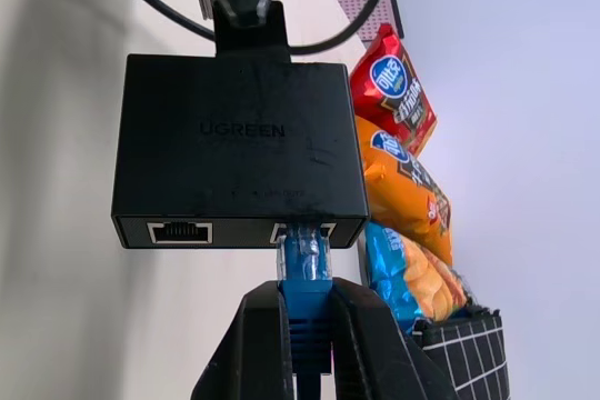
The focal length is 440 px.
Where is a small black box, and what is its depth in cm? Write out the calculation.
Position in the image: (239, 148)
Edge pixels: (118, 151), (358, 151)
Apparent size = 358 - 118 = 240 px
True size ≈ 6.4 cm
Distance from the camera = focal length · true size / apparent size = 440 · 6.4 / 240 = 11.7 cm
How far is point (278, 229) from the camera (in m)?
0.114
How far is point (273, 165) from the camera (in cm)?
11.4
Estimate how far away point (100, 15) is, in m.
0.253
